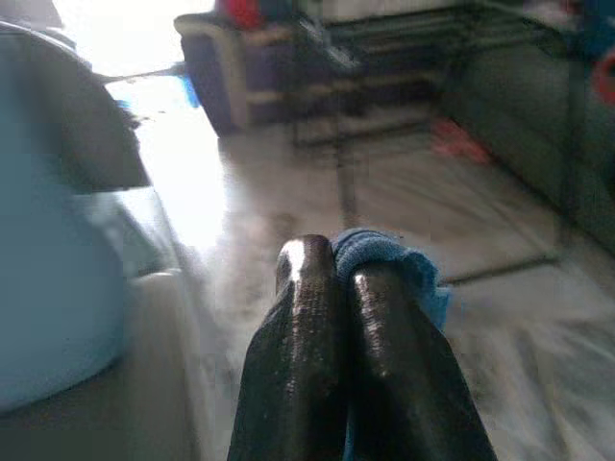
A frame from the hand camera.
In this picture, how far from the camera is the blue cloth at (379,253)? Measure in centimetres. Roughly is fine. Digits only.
8
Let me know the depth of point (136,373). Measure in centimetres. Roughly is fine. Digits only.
42
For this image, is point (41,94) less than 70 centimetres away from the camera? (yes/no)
yes
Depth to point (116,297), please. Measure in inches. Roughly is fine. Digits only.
16
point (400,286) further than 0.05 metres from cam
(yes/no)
yes
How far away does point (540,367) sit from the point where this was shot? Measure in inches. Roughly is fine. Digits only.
31
